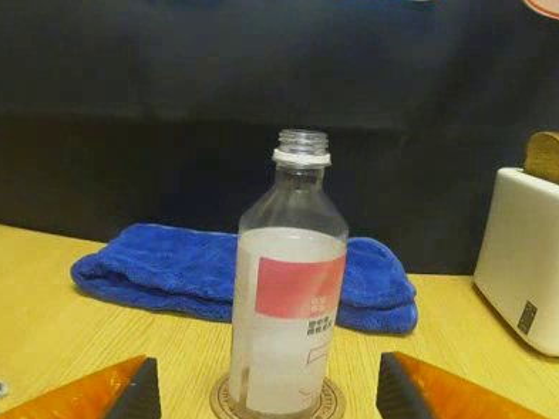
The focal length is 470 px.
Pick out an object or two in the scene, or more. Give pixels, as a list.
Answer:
- water bottle (286, 289)

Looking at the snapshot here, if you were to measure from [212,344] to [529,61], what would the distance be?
500 mm

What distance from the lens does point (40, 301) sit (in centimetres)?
36.8

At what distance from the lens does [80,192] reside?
51.4 cm

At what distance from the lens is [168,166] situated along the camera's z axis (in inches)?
19.66

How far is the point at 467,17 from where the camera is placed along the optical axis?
1.485ft

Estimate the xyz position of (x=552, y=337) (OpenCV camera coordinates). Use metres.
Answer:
(0.224, 0.125, 0.311)

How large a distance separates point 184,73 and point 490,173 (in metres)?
0.382

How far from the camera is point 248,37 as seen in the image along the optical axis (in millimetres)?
454

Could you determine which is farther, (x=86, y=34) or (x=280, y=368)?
(x=86, y=34)

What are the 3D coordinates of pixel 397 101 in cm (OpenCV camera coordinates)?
(13.3, -13.5, 48.0)

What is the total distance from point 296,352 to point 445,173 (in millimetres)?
363

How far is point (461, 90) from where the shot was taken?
18.77 inches

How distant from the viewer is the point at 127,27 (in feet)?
1.463

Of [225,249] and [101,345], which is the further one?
[225,249]

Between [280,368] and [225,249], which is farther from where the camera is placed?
[225,249]

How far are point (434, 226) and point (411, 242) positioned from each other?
0.035 m

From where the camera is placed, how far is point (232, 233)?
52.7 centimetres
